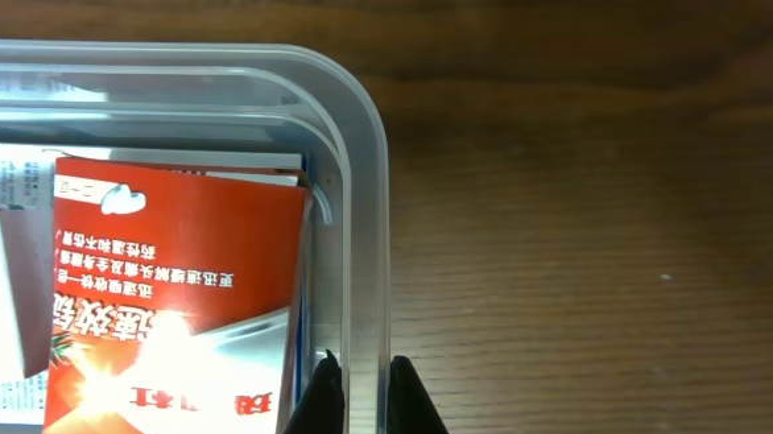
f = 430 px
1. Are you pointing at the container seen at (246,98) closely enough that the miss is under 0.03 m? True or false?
False.
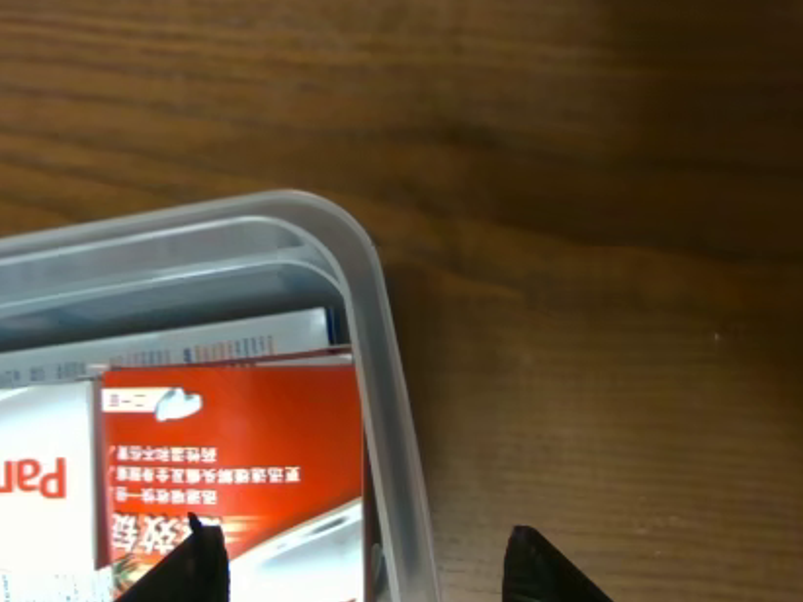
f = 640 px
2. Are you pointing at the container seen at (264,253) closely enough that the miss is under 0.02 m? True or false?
False.
